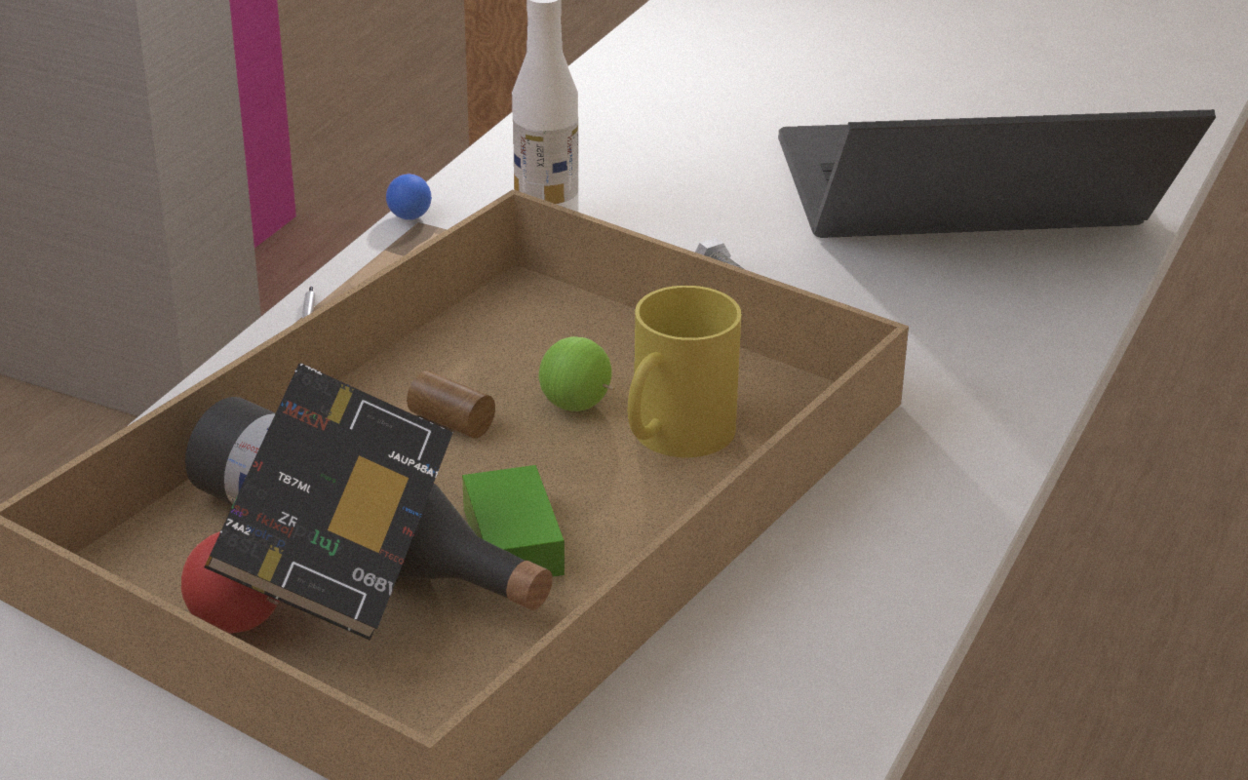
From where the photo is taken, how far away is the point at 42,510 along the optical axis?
1461mm

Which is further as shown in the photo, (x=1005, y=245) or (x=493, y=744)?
(x=1005, y=245)

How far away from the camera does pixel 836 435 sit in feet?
5.233

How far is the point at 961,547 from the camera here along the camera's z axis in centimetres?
152.9

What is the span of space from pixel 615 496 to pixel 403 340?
0.946 ft

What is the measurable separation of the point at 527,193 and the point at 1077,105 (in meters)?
0.645

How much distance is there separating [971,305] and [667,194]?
0.337 metres

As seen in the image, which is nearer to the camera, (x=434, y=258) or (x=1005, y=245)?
(x=434, y=258)

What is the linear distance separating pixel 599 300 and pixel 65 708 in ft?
2.087

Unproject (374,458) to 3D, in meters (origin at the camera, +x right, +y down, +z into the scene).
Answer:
(-0.173, 0.048, 1.430)

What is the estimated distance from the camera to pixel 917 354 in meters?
1.754

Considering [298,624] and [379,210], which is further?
[379,210]

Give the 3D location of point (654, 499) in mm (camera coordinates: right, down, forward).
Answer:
(23, 84, 1568)

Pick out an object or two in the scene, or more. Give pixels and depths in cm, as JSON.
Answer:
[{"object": "cylinder", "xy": [450, 404], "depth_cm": 162.2}, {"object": "book", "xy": [331, 502], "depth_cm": 139.6}]

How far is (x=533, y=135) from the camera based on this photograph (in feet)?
6.078

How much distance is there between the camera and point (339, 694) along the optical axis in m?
1.272

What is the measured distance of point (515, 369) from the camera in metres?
1.721

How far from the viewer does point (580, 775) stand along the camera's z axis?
1.323 meters
